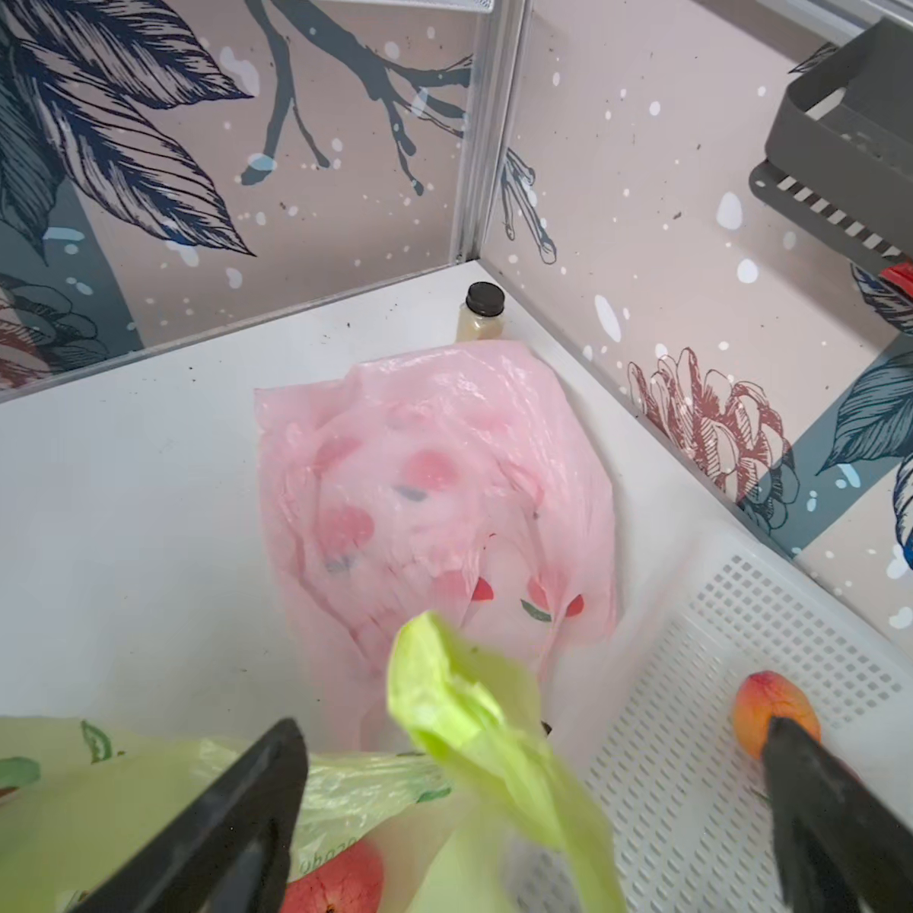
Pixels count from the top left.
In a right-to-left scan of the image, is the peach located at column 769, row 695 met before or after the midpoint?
Before.

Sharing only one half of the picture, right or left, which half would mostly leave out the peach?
Left.

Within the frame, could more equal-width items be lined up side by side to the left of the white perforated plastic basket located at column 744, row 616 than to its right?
Yes.

